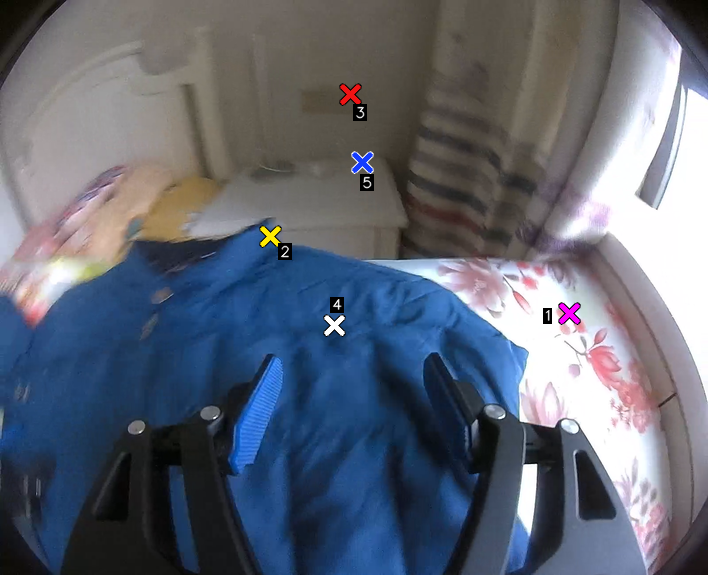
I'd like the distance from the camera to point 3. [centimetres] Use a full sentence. The z-distance from the camera to point 3 is 69.3 cm.
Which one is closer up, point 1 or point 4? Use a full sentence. When point 1 and point 4 are compared by distance to the camera, the closer is point 4.
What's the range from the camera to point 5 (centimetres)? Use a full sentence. The z-distance from the camera to point 5 is 81.6 cm.
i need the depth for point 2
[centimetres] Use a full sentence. Point 2 is at a depth of 25.1 cm.
